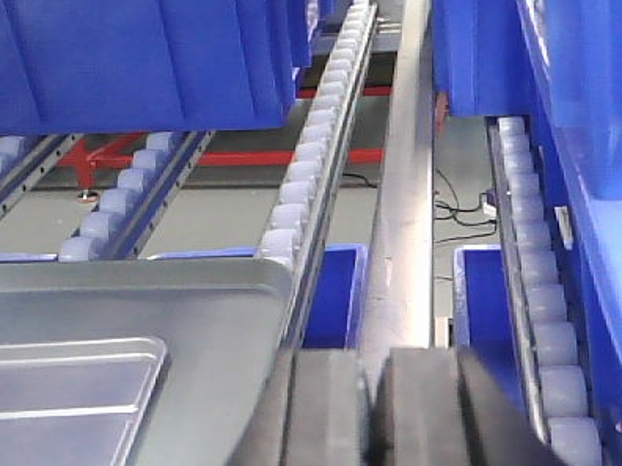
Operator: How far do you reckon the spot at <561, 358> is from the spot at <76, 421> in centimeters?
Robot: 24
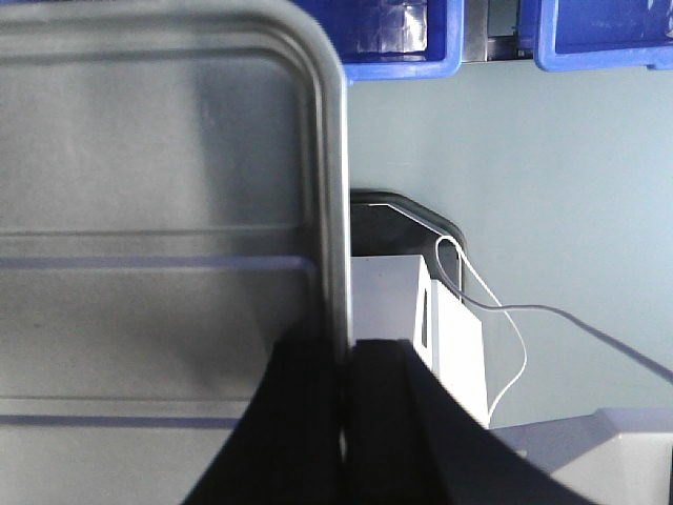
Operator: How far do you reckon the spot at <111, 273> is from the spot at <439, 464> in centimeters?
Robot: 10
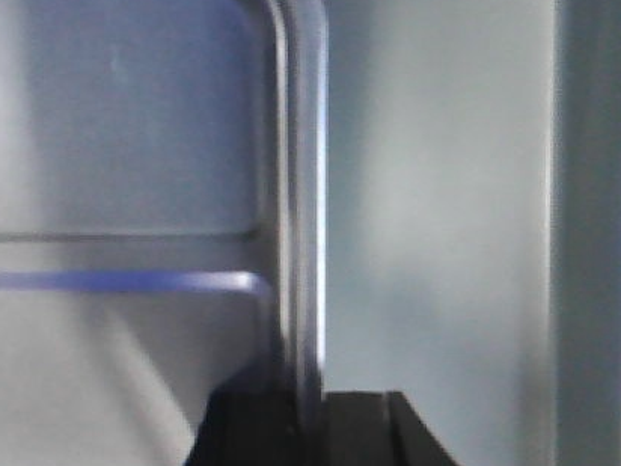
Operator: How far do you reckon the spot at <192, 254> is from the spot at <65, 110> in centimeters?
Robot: 3
